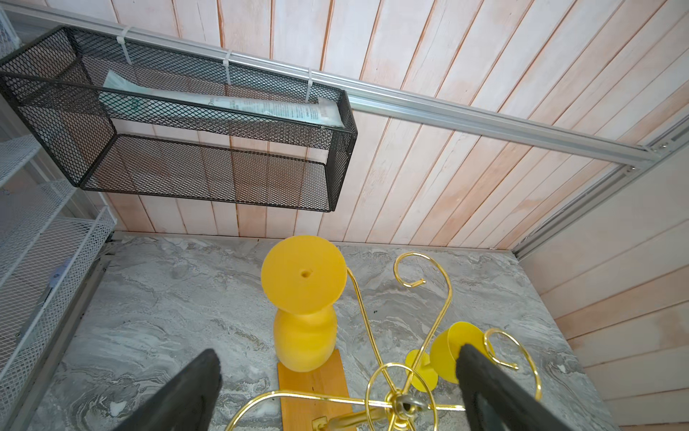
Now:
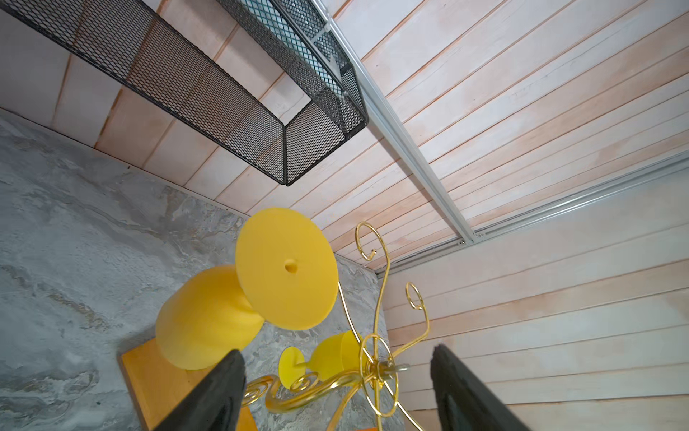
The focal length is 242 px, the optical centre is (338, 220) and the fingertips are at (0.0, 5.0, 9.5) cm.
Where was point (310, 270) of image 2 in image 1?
[319, 272]
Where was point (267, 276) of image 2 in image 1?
[288, 285]
